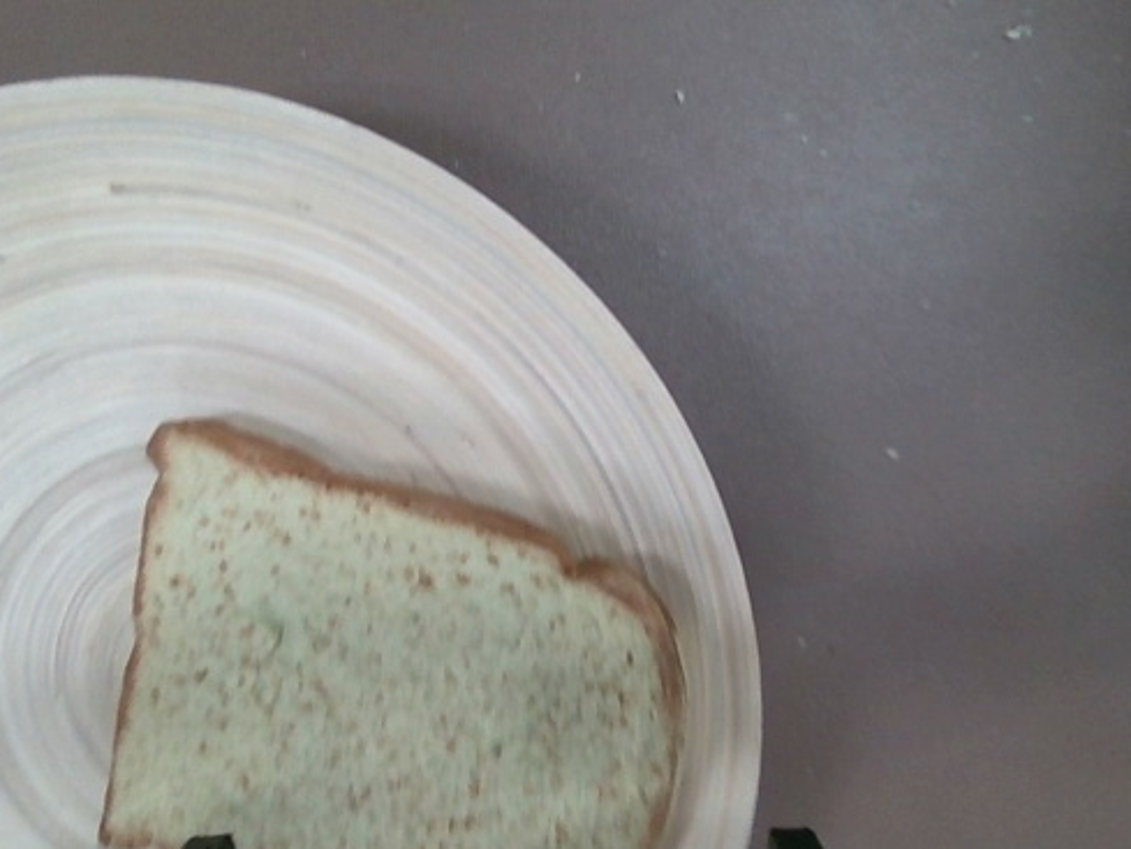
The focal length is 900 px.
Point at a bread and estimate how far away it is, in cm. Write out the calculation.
Pixel: (394, 695)
Opposite edges: (136, 625), (670, 795)
Apparent size = √((670 - 136)² + (795 - 625)²) = 560 px
True size ≈ 12.9 cm
Depth = focal length × true size / apparent size = 900 × 12.9 / 560 = 20.7 cm
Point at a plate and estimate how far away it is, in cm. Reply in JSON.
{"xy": [5, 285], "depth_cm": 20.5}
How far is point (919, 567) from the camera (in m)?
0.24
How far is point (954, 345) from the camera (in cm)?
22.9
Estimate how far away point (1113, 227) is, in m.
0.22
